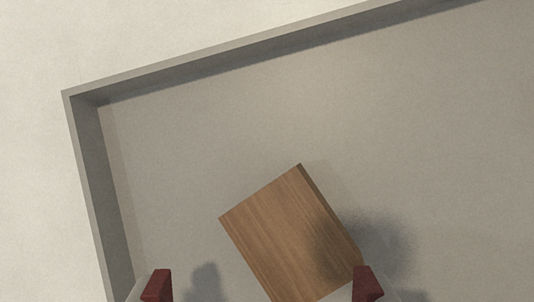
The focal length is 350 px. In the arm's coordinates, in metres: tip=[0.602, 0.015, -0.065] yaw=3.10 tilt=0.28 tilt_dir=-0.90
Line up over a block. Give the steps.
Block: at (293, 240)
Where the gripper would land: (269, 269)
Offset right in the picture ~ 0.011 m
Offset up in the picture ~ 0.014 m
Picture right, in the arm's axes = (cos(yaw), sin(yaw)) = (cos(3.10), sin(3.10)) = (-0.999, 0.042)
Picture up, in the arm's axes = (-sin(yaw), cos(yaw)) = (-0.042, -0.999)
Move = offset right * picture right + offset up * picture up = 0.011 * (-0.999, 0.042) + 0.014 * (-0.042, -0.999) = (-0.012, -0.014) m
Target = tip + move = (0.602, 0.015) + (-0.012, -0.014) = (0.590, 0.001) m
Length of the move = sqrt((-0.012)**2 + (-0.014)**2) = 0.018 m
Already lined up (within 0.02 m)? 0.018 < 0.02, so yes
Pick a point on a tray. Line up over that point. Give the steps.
Tray: at (359, 125)
Where the gripper would land: (269, 269)
Offset right in the picture ~ 0.044 m
Offset up in the picture ~ 0.069 m
Picture right, in the arm's axes = (cos(yaw), sin(yaw)) = (cos(3.10), sin(3.10)) = (-0.999, 0.042)
Picture up, in the arm's axes = (-sin(yaw), cos(yaw)) = (-0.042, -0.999)
Move = offset right * picture right + offset up * picture up = 0.044 * (-0.999, 0.042) + 0.069 * (-0.042, -0.999) = (-0.047, -0.067) m
Target = tip + move = (0.602, 0.015) + (-0.047, -0.067) = (0.555, -0.052) m
Length of the move = sqrt((-0.047)**2 + (-0.067)**2) = 0.082 m
Already lined up (within 0.02 m)? 0.082 >= 0.02, so no
